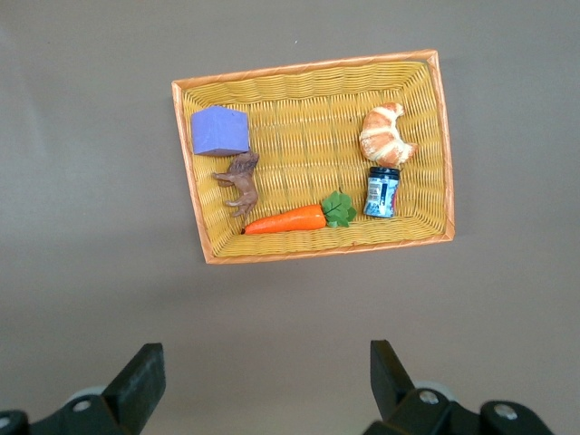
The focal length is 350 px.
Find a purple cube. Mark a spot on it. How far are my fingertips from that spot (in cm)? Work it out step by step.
Where the fingertips would meet: at (268, 346), depth ≈ 16.4 cm
Purple cube: at (218, 127), depth ≈ 49.8 cm
Ahead = object depth − fingertip depth = 49.8 − 16.4 = 33.4 cm
Right of the fingertips ≈ -9.3 cm
Down from the fingertips ≈ -19.0 cm
Distance = √(ahead² + right² + down²) = √(33.4² + (-9.3)² + (-19.0)²) = 39.5 cm
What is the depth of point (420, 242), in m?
0.543
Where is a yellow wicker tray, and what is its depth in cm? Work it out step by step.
Pixel: (306, 109)
Edge pixels: (187, 174), (449, 143)
Apparent size = √((449 − 187)² + (174 − 143)²) = 264 px
True size ≈ 39.7 cm
Depth = focal length × true size ÷ apparent size = 350 × 39.7 ÷ 264 = 52.6 cm
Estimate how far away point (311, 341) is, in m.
0.616
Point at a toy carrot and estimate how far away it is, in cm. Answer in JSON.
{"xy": [337, 212], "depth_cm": 56.3}
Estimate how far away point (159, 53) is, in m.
0.571
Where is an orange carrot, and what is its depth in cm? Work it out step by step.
Pixel: (309, 217)
Edge pixels: (250, 223), (324, 215)
Apparent size = √((324 − 250)² + (223 − 215)²) = 74 px
True size ≈ 12.4 cm
Depth = focal length × true size ÷ apparent size = 350 × 12.4 ÷ 74 = 58.6 cm
